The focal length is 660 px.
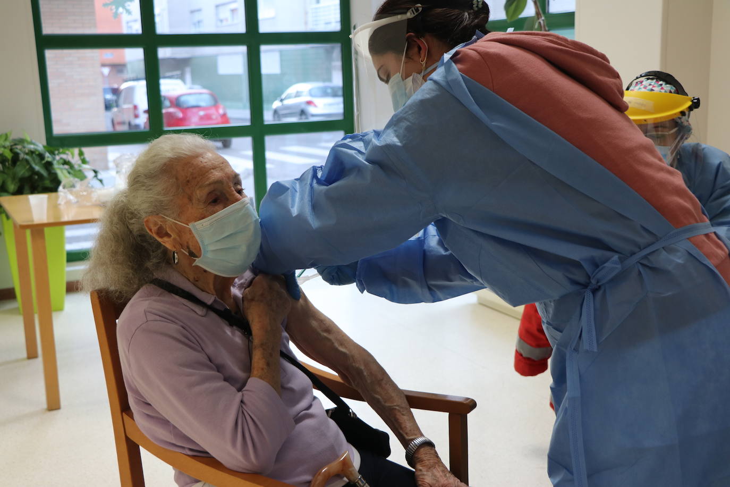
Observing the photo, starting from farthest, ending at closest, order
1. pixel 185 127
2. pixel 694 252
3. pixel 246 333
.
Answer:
pixel 185 127
pixel 246 333
pixel 694 252

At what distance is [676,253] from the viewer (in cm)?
107

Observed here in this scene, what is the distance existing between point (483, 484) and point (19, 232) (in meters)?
2.57

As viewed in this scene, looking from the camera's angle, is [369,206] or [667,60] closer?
[369,206]

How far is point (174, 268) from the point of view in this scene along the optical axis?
146 cm

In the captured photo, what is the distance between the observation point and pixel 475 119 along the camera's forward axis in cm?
109

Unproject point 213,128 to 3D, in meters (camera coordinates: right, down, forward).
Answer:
(-1.25, -0.94, 5.45)

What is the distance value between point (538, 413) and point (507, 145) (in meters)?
2.06

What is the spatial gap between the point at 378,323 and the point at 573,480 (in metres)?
2.97

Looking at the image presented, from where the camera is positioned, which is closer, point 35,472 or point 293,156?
point 35,472

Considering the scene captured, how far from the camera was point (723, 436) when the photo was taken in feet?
3.62

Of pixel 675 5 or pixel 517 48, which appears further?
pixel 675 5

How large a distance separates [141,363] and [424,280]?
638mm

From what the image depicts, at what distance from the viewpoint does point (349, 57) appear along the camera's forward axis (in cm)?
588

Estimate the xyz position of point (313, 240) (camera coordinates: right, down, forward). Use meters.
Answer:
(-0.10, -0.01, 1.23)

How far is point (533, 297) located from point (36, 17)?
484cm

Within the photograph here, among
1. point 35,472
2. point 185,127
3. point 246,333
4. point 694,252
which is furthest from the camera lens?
point 185,127

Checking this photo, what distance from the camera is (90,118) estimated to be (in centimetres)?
516

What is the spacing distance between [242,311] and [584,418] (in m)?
0.80

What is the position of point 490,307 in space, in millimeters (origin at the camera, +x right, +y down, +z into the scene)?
(813, 414, 4281)

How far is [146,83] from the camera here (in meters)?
5.24

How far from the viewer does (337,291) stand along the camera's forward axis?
485 centimetres

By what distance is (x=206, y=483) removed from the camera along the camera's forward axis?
135 cm
